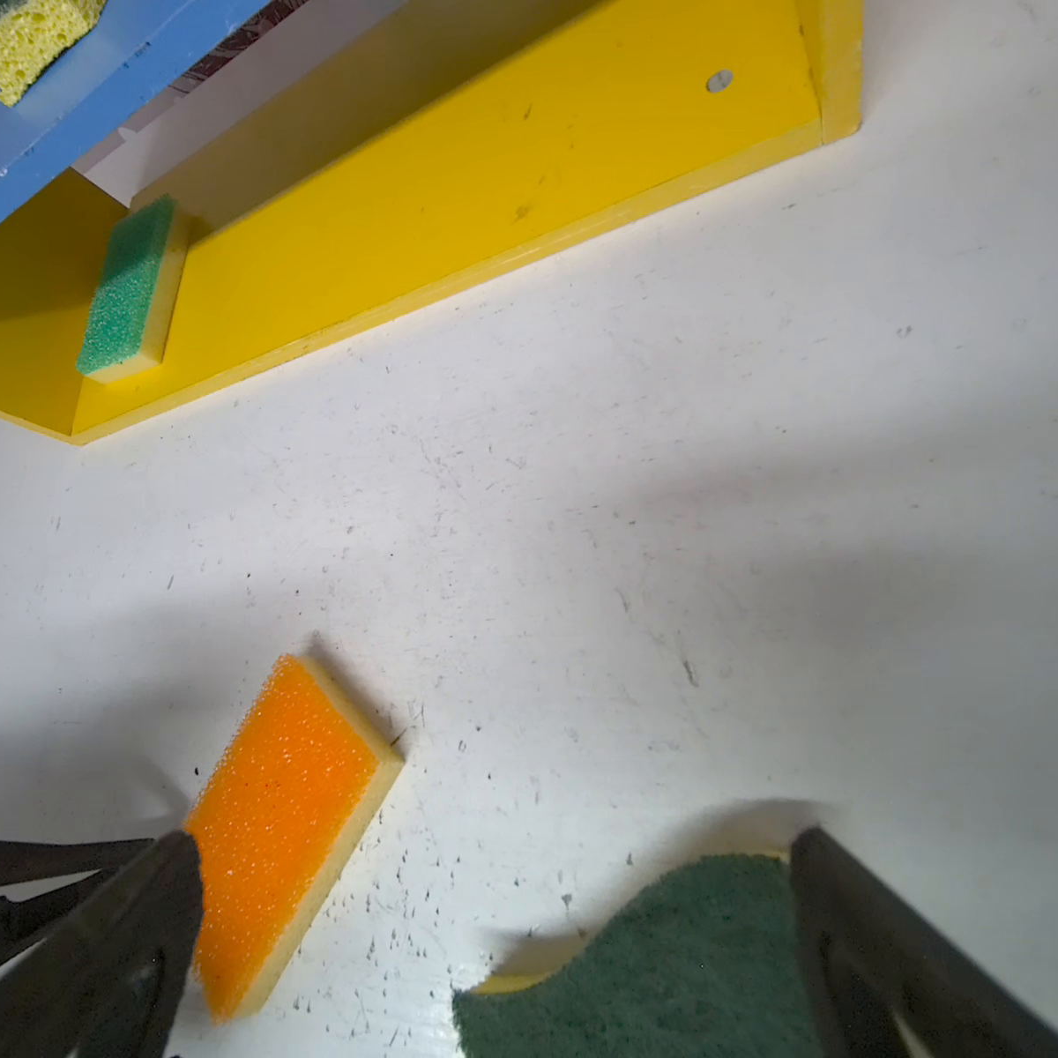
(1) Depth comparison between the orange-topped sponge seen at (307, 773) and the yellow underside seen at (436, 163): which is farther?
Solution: yellow underside
